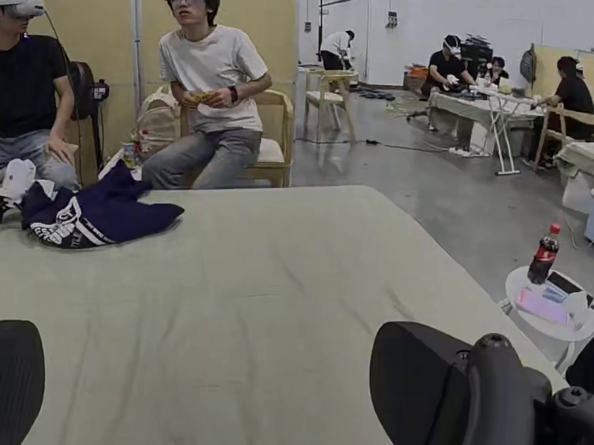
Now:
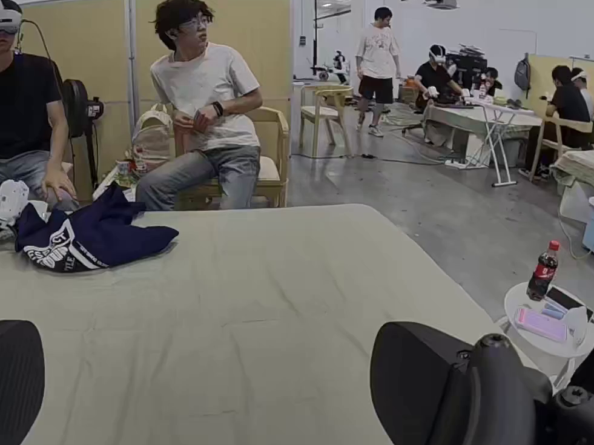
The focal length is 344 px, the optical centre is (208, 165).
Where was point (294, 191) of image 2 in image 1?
[298, 174]
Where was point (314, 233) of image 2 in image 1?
[318, 212]
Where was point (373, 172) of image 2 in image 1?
[377, 157]
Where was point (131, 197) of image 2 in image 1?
[137, 176]
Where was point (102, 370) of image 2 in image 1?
[108, 342]
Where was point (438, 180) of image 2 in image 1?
[442, 167]
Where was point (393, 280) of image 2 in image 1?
[396, 259]
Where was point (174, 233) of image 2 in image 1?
[180, 211]
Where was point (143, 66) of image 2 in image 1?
[150, 47]
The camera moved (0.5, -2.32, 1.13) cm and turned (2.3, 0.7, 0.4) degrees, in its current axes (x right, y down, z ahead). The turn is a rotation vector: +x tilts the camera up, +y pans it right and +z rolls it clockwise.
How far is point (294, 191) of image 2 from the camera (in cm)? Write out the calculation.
Match in image 1: (298, 174)
Lens distortion: small
Without the rotation = (298, 174) rotated by (-2.3, -0.7, -0.4) degrees = (294, 187)
Parallax in y = 187 − 191 = -4 px, too small to triangulate
Estimated depth ≈ 261.6 cm
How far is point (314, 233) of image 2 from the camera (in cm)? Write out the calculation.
Match in image 1: (318, 212)
Lens distortion: small
Without the rotation = (318, 212) rotated by (-2.3, -0.7, -0.4) degrees = (314, 225)
Parallax in y = 225 − 233 = -8 px, too small to triangulate
Estimated depth ≈ 101.3 cm
